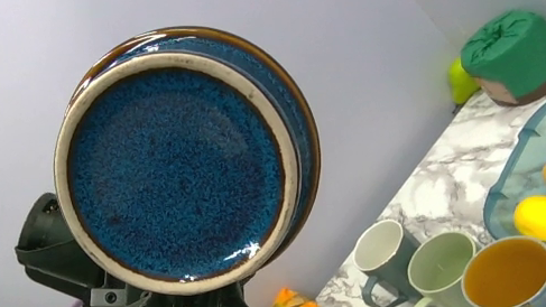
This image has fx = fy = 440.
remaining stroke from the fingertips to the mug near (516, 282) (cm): 16.0
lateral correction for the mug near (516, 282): right
